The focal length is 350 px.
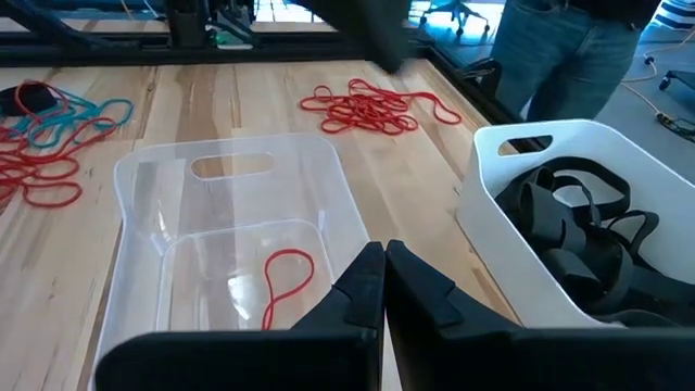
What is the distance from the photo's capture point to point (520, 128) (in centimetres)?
29.1

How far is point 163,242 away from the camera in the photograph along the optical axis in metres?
0.271

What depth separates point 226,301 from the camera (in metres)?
0.240

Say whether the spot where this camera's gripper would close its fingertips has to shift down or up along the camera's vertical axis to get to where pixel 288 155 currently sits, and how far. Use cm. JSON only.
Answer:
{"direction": "up", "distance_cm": 4.9}

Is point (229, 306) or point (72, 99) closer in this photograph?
point (229, 306)

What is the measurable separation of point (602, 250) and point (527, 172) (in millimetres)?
96

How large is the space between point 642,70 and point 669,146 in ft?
4.491

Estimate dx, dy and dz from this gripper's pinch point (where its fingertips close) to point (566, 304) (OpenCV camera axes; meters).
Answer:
(0.112, 0.044, 0.092)

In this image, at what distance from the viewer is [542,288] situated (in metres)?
0.219

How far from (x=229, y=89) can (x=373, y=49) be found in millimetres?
359

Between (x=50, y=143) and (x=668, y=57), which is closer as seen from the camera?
(x=50, y=143)

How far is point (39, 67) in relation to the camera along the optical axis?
449mm

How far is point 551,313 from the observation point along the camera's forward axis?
215 mm

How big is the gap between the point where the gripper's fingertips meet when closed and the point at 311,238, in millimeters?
185

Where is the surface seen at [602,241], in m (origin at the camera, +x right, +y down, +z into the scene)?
(0.177, 0.032, 0.249)

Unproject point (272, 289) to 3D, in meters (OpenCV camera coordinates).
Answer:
(-0.059, 0.066, 0.251)

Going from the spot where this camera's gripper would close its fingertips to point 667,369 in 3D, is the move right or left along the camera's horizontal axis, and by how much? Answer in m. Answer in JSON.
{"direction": "right", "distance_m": 0.021}

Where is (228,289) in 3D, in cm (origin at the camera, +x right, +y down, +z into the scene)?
(-8.9, 6.6, 24.7)

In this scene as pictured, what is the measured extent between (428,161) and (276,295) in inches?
8.57

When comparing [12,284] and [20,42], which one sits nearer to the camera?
[12,284]

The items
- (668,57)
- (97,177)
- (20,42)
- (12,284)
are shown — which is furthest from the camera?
(668,57)

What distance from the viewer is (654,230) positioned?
0.274 metres

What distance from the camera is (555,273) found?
8.43 inches

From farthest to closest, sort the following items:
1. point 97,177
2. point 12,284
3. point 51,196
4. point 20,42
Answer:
point 20,42 → point 97,177 → point 51,196 → point 12,284

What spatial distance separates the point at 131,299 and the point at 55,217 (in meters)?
0.111

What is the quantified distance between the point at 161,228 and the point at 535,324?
286 mm

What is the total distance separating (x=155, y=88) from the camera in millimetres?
439
